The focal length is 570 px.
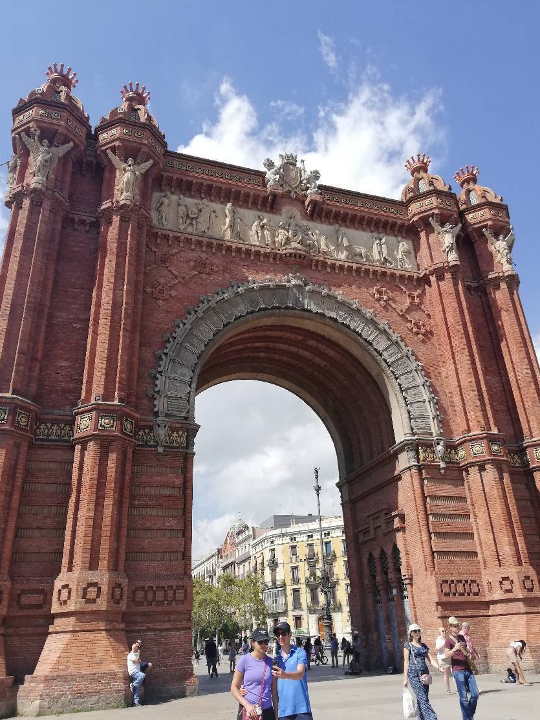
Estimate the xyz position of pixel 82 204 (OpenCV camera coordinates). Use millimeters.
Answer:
(-6461, -5351, 19772)

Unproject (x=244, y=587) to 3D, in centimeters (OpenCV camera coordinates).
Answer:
(-278, 2446, 6139)

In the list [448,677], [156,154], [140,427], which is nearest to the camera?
[448,677]

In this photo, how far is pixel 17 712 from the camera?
1231 cm

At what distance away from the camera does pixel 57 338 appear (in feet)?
57.3

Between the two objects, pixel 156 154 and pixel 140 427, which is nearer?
pixel 140 427

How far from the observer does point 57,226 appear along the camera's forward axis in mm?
18393

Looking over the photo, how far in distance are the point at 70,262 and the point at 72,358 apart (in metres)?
3.46

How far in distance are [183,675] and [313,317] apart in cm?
1223

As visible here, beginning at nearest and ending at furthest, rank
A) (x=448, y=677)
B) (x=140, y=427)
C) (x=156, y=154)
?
(x=448, y=677), (x=140, y=427), (x=156, y=154)

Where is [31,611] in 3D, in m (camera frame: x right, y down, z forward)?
(-5.83, 6.14, 13.97)

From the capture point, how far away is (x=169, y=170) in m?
21.2

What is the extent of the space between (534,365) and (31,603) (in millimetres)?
18538

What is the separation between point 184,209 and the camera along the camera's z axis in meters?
21.1

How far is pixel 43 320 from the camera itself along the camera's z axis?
16.9 meters

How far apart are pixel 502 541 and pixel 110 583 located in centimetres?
1189

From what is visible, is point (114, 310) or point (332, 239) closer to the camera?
point (114, 310)

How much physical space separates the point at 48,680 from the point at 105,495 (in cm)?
420

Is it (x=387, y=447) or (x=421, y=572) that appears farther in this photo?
(x=387, y=447)

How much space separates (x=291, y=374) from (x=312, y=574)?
145 feet

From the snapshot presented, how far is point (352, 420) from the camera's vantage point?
2416cm

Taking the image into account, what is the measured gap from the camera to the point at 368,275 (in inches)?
891

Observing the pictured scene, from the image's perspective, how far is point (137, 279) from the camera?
18405mm
